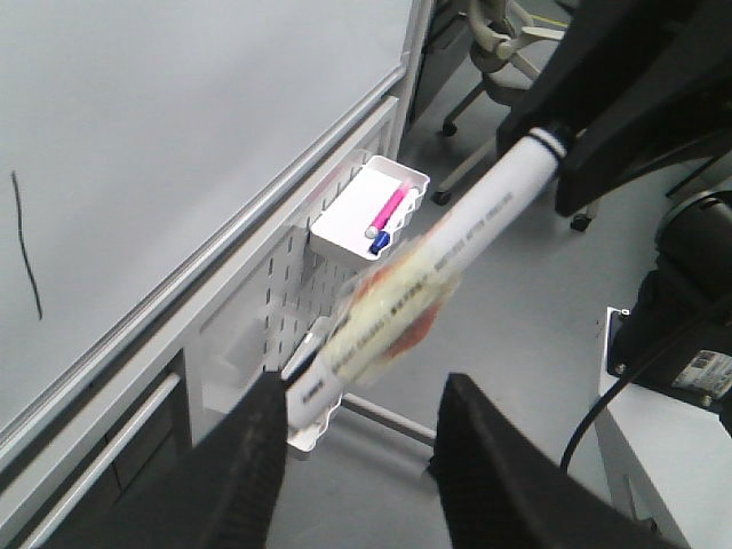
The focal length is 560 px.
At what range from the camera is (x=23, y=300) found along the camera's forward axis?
255mm

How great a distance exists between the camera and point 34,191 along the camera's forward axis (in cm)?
23.9

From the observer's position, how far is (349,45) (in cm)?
51.5

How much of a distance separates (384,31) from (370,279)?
1.606ft

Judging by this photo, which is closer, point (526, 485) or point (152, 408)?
point (526, 485)

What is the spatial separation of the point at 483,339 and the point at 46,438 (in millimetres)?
1434

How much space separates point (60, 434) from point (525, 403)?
135.7 cm

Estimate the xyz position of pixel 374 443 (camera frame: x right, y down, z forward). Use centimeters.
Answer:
(1.7, 41.7, 123.3)

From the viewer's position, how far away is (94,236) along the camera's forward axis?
284 millimetres

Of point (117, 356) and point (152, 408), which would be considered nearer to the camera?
point (117, 356)

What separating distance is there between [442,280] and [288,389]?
5.3 centimetres

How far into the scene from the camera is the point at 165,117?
0.991 feet

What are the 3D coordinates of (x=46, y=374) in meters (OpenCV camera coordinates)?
(-0.163, 0.062, 0.289)

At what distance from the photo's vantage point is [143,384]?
379mm

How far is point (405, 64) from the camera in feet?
2.312

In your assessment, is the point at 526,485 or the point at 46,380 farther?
the point at 46,380

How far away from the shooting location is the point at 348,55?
52.2 cm
